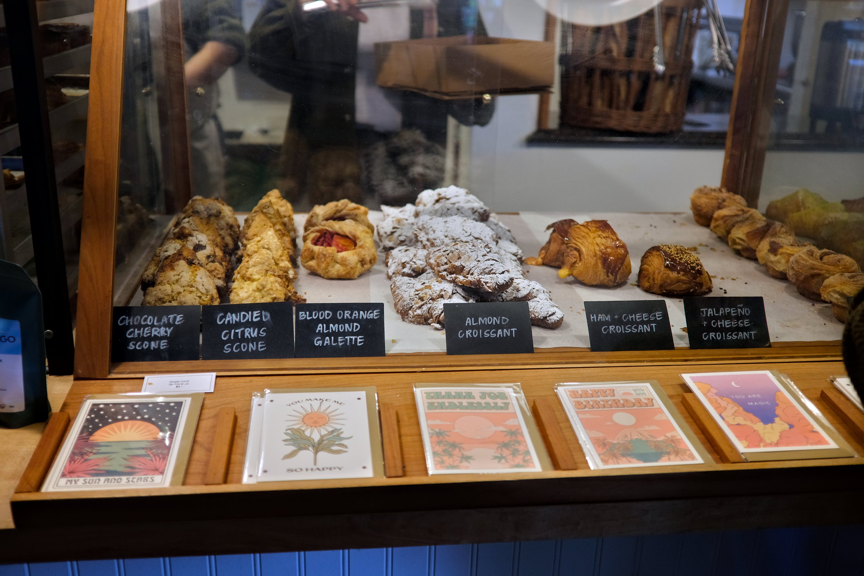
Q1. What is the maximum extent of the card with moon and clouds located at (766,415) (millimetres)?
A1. 158 millimeters

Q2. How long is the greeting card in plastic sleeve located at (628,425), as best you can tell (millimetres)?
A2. 136 millimeters

